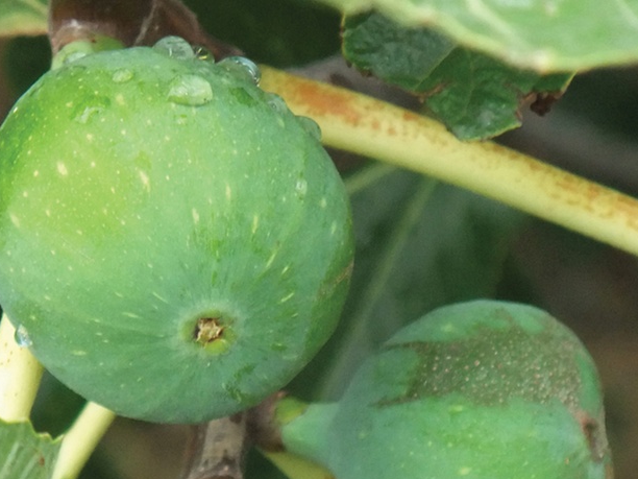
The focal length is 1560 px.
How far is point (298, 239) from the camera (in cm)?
17.4
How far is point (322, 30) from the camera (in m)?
0.28
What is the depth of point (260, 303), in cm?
17.6
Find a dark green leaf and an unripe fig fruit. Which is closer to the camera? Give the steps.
Dark green leaf: pixel (445, 74), depth ≈ 20.0 cm
Unripe fig fruit: pixel (166, 233), depth ≈ 17.0 cm
Compare the depths: 17.0 < 20.0
Answer: unripe fig fruit
